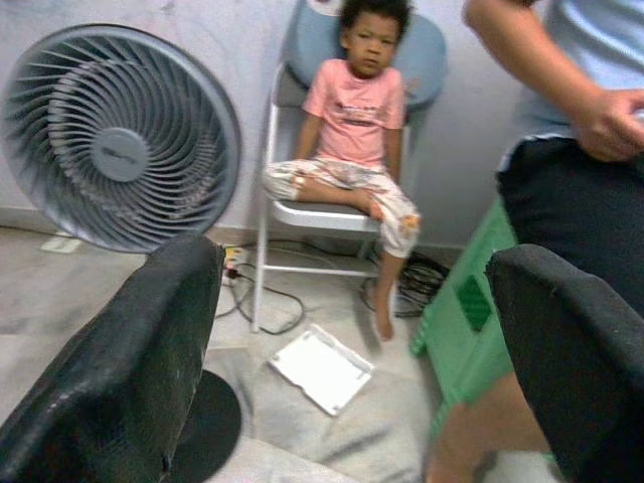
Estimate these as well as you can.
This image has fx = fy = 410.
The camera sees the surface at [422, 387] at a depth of 1085 millimeters.
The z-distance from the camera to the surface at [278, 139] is 1256 millimeters.
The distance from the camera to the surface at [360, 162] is 1126 millimeters.
